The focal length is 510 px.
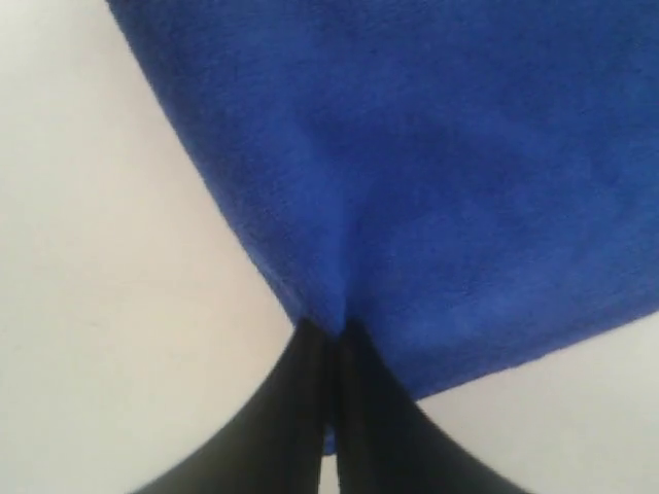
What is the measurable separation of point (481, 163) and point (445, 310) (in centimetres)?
3.7

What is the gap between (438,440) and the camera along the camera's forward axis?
71 millimetres

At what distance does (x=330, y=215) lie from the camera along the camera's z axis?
12.1 cm

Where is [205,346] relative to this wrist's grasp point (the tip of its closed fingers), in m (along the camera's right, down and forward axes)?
(-0.030, -0.002, 0.005)

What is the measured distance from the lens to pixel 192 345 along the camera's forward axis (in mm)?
125

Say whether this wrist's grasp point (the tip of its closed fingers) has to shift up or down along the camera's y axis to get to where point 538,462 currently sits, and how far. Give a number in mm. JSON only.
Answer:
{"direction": "down", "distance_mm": 28}

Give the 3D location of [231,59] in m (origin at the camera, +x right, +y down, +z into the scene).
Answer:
(-0.022, -0.037, 0.114)

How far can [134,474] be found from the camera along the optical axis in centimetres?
12.9

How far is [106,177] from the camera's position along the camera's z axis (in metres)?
0.120

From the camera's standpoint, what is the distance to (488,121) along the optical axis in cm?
12.4

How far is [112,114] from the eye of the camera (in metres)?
0.119

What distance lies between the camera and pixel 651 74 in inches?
4.80

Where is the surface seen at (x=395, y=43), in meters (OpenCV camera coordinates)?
(0.016, -0.042, 0.119)

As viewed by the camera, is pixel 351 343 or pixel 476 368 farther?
pixel 476 368

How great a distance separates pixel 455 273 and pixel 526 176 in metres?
0.030

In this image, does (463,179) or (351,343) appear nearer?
(351,343)

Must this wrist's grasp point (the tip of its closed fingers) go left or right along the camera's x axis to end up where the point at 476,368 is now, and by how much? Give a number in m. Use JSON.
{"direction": "right", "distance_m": 0.037}

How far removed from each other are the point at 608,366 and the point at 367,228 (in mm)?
69

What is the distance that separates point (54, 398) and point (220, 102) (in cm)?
8.4

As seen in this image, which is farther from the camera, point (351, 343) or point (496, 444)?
point (496, 444)

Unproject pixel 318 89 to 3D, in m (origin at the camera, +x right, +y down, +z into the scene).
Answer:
(-0.002, -0.032, 0.119)

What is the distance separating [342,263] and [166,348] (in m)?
0.048

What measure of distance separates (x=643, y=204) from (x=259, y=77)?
0.323ft

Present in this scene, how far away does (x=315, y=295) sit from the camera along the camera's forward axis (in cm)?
11.8

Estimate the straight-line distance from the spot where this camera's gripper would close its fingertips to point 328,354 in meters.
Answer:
0.022
